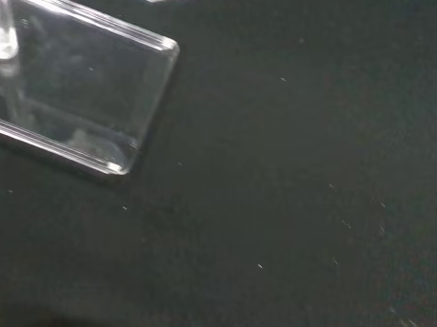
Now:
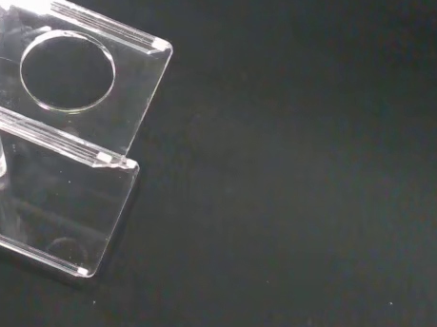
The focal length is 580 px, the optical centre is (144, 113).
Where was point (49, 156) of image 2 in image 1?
[67, 34]
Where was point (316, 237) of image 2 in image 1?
[389, 130]
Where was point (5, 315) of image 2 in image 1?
[22, 217]
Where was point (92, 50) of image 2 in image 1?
out of view
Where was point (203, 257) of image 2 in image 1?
[255, 152]
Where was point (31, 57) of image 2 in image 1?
out of view
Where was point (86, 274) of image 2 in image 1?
[118, 170]
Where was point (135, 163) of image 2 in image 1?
[174, 43]
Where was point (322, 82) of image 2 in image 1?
out of view
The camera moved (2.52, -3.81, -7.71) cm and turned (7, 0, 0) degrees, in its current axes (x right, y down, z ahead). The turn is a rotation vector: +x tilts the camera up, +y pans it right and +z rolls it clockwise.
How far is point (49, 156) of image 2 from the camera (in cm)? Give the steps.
In image 1: (67, 34)
Lens distortion: small
With the camera's turn undone = (67, 34) rotated by (-7, 0, 0) degrees = (68, 105)
Disparity in y = 105 − 156 = -51 px
Pixels from centre = 105 − 113 = -8 px
Depth = (focal length × move down − pixels from centre × move ahead) / disparity = (580 × (-3.81) − (-8) × (-7.71)) / (-51) = (-2209.8 − 61.68) / (-51) = -2271.48 / (-51) = 44.5 cm
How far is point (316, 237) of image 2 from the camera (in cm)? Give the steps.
In image 1: (389, 130)
Lens distortion: small
With the camera's turn undone = (389, 130) rotated by (-7, 0, 0) degrees = (392, 202)
Disparity in x = 392 − 316 = 76 px
Pixels from centre = 392 − 144 = 248 px
Depth = (focal length × move right − pixels from centre × move ahead) / disparity = (580 × 2.52 − 248 × (-7.71)) / 76 = (1461.6 − (-1912.08)) / 76 = 3373.68 / 76 = 44.4 cm
